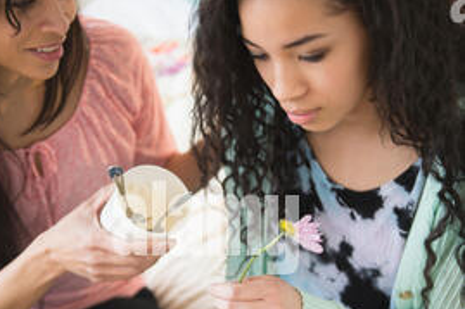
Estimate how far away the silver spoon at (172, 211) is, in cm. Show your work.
Edge pixels: (191, 191), (156, 232)
Actual size parallel to the image plane: about 5.7 cm
Apparent size = sqrt((191 - 156)^2 + (232 - 191)^2) = 54 px
Focal length: about 780 px
Depth = focal length * actual size / apparent size = 780 * 5.7 / 54 = 82.3 cm
